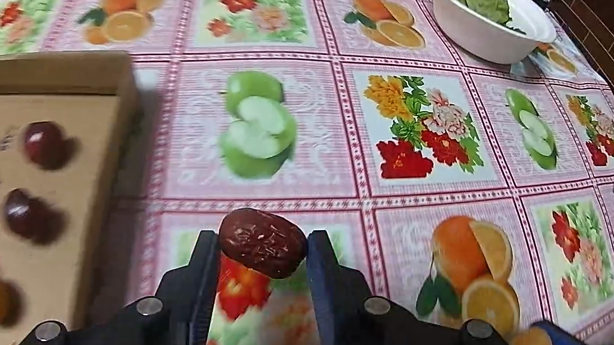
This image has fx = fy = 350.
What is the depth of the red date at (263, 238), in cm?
12.2
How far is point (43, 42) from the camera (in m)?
0.259
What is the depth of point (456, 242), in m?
0.182
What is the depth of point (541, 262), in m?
0.172
